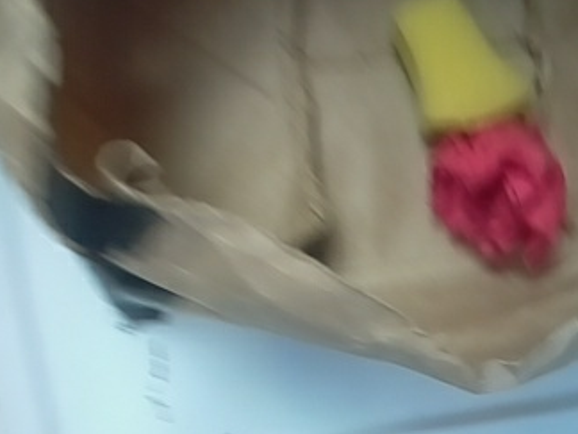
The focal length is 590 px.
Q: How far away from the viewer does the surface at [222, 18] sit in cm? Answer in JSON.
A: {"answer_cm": 27.3}
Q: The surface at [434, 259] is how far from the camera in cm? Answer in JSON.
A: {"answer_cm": 25.1}
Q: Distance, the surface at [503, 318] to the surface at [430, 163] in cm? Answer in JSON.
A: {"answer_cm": 7.0}
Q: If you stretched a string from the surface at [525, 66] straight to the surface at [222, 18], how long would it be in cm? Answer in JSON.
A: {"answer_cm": 13.3}
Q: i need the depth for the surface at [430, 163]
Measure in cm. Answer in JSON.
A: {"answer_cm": 24.3}
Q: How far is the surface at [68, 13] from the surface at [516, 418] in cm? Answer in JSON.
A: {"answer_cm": 26.6}
